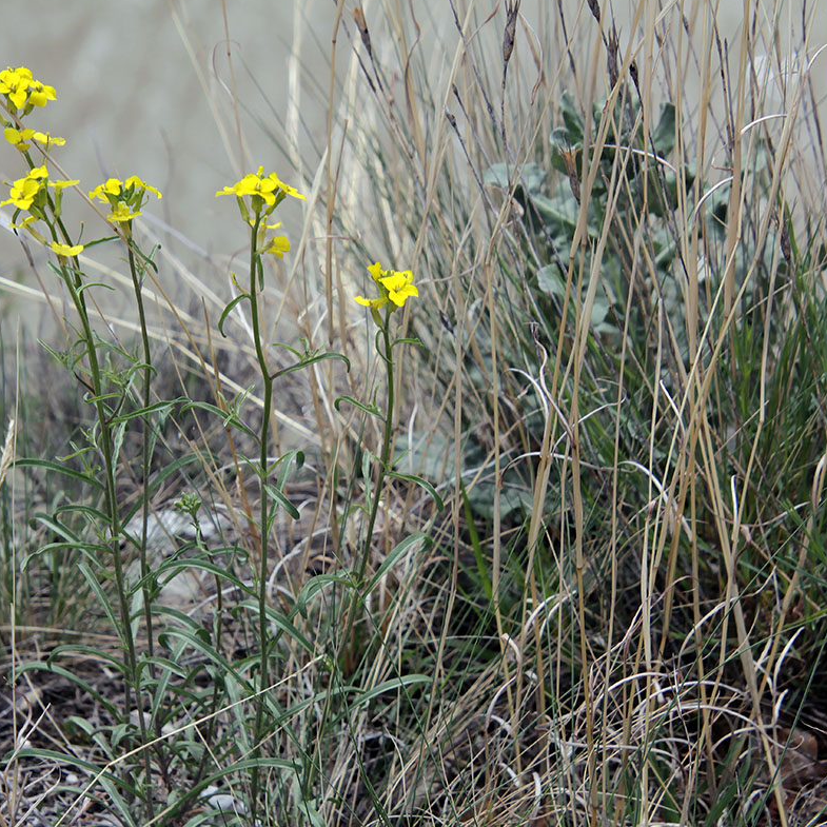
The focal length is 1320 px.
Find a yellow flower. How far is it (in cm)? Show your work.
Location: (261, 188)
Edge pixels: (214, 193), (300, 193)
Apparent size = 300 - 214 = 86 px
Real size ~ 3.4 cm
Depth = focal length * real size / apparent size = 1320 * 3.4 / 86 = 52.2 cm
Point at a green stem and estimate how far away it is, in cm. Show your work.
Location: (264, 508)
Edge pixels: (255, 214), (255, 806)
Apparent size = 806 - 214 = 592 px
Real size ~ 26.9 cm
Depth = focal length * real size / apparent size = 1320 * 26.9 / 592 = 60.0 cm
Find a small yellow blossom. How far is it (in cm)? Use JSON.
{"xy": [16, 91], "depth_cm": 54.7}
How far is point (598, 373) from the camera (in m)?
0.782
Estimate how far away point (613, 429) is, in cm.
75.3
